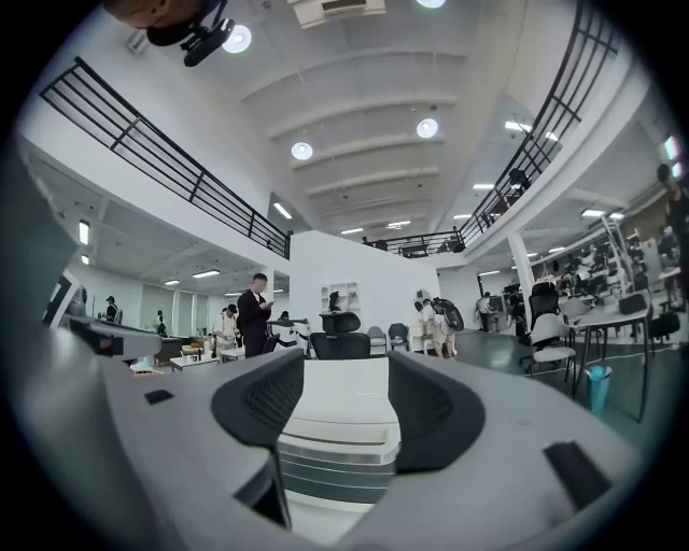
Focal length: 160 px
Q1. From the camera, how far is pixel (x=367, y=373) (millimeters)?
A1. The depth of pixel (x=367, y=373) is 313 mm.

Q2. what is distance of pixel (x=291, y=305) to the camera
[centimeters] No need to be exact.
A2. Pixel (x=291, y=305) appears at a camera distance of 441 cm.

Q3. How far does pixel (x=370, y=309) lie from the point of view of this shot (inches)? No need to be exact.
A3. In camera coordinates, pixel (x=370, y=309) has a depth of 153 in.

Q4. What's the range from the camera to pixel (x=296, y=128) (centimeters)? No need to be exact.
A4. Pixel (x=296, y=128) lies at roughly 384 cm from the camera.

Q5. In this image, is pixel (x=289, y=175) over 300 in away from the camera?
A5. no

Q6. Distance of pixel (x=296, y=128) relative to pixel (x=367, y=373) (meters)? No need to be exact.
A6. Measured point to point, pixel (x=367, y=373) and pixel (x=296, y=128) are 5.90 m apart.

